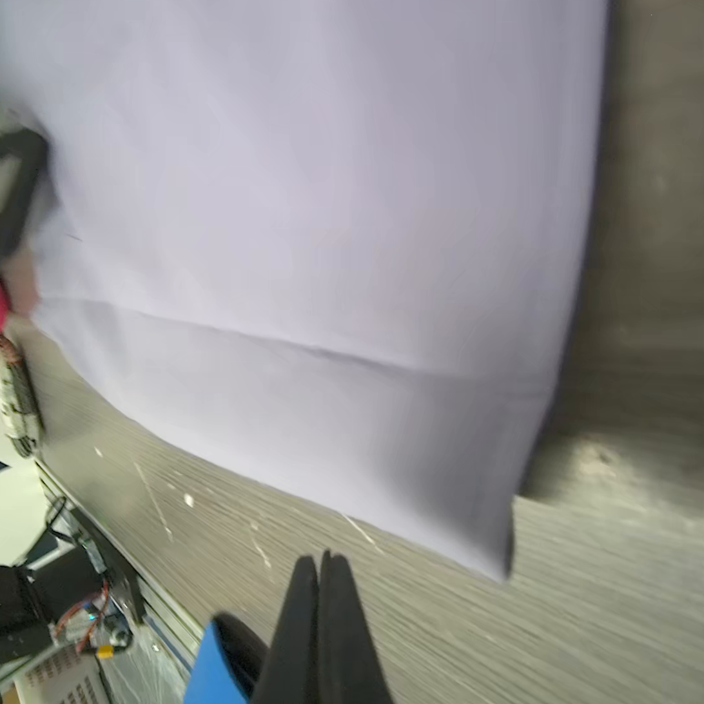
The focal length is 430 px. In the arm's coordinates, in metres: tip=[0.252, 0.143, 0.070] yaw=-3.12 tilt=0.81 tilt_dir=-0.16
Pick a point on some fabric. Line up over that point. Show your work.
Fabric: at (315, 114)
Where the gripper would land: (450, 465)
Offset right in the picture ≈ -0.041 m
Offset up in the picture ≈ 0.092 m
Picture right, in the arm's axes = (cos(yaw), sin(yaw)) = (cos(-3.12), sin(-3.12)) = (-1.000, -0.022)
Picture up, in the arm's axes = (-sin(yaw), cos(yaw)) = (0.022, -1.000)
Move = offset right * picture right + offset up * picture up = -0.041 * (-1.000, -0.022) + 0.092 * (0.022, -1.000) = (0.043, -0.091) m
Target = tip + move = (0.252, 0.143) + (0.043, -0.091) = (0.295, 0.052) m
Length of the move = sqrt(0.043^2 + (-0.091)^2) = 0.101 m
Lined up before moving (within 0.02 m)? 0.101 >= 0.02, so no
